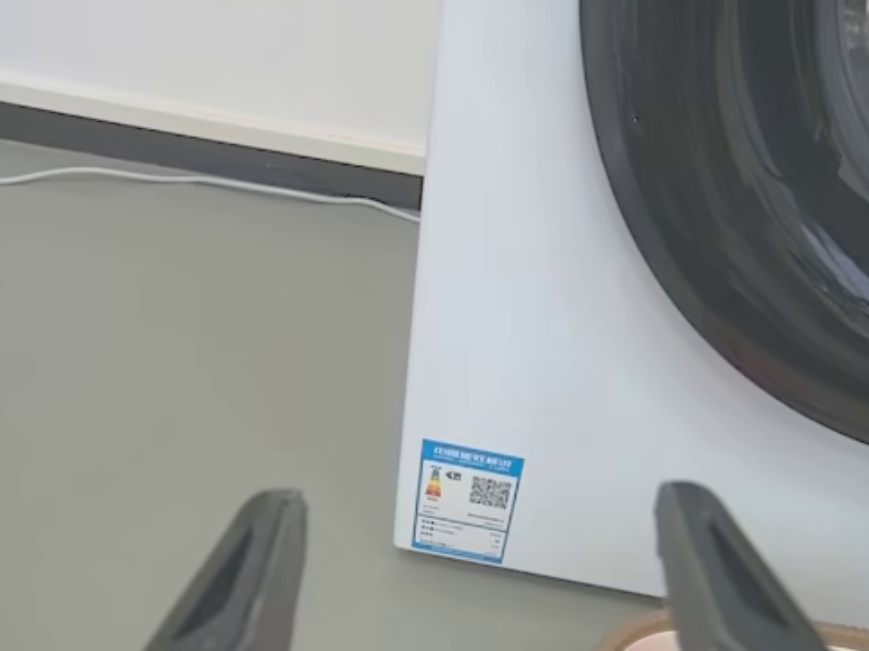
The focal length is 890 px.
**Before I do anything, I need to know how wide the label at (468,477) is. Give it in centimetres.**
approximately 6.4 centimetres

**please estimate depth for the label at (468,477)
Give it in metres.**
approximately 0.581 metres

